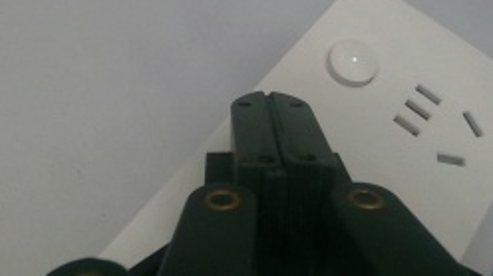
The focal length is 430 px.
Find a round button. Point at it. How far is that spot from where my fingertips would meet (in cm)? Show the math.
Where the fingertips would meet: pixel (252, 128), depth ≈ 11.2 cm
Round button: pixel (354, 62), depth ≈ 12.5 cm
Ahead = object depth - fingertip depth = 12.5 - 11.2 = 1.3 cm
Right of the fingertips ≈ 3.1 cm
Down from the fingertips ≈ -1.8 cm
Distance = √(ahead² + right² + down²) = √(1.3² + 3.1² + (-1.8)²) = 3.8 cm
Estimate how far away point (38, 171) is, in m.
0.139
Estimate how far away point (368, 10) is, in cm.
13.5
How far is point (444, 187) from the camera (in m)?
0.112
